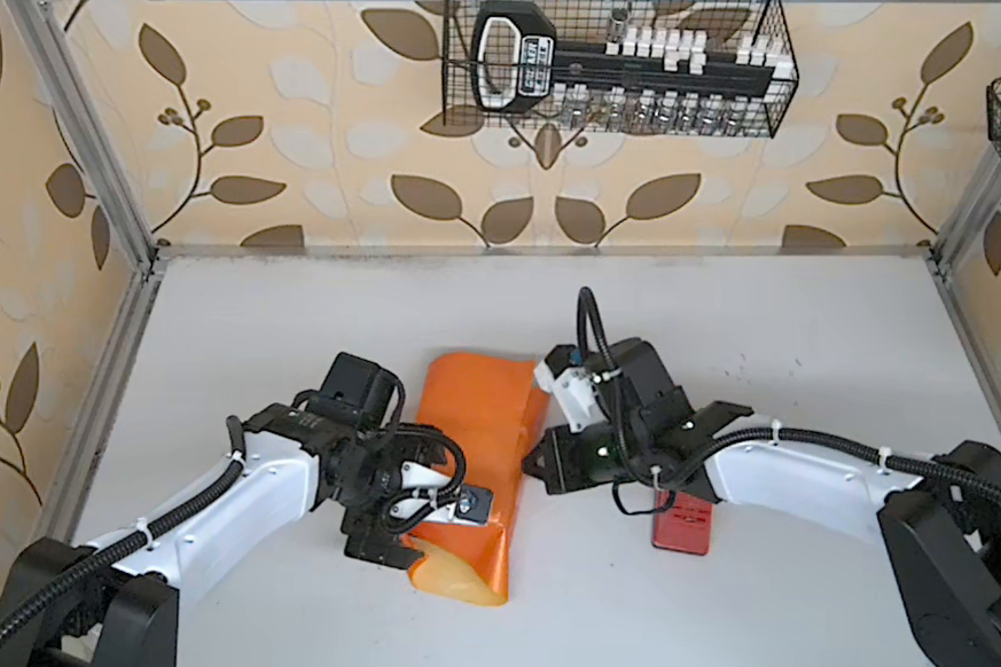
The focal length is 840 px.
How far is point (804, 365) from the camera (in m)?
1.095
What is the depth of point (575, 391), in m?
0.863
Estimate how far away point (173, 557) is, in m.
0.486
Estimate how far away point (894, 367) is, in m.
1.099
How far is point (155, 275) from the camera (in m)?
1.232
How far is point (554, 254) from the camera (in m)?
1.257
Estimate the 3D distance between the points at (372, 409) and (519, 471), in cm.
24.2
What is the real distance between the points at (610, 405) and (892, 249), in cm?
72.1
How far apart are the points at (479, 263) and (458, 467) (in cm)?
51.3
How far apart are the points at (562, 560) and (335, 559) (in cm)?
25.1
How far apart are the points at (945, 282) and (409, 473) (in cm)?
90.1
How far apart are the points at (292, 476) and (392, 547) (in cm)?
20.7
